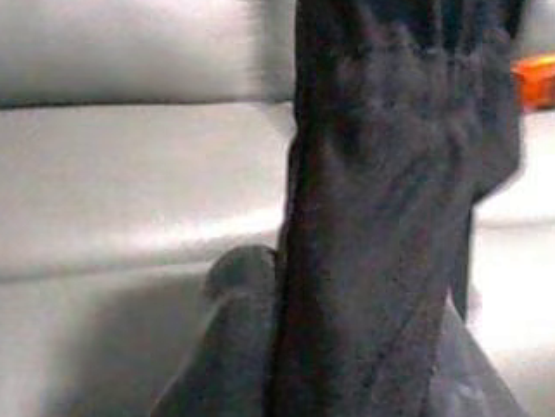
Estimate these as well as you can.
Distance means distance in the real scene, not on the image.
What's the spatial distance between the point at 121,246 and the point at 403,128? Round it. 60 cm or so.
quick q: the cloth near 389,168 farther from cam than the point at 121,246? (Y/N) N
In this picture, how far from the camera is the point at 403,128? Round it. The point at 403,128 sits about 7 cm away.
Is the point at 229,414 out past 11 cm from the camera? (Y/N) N
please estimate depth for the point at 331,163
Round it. The depth is 6 cm.
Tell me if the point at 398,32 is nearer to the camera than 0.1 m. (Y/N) Y
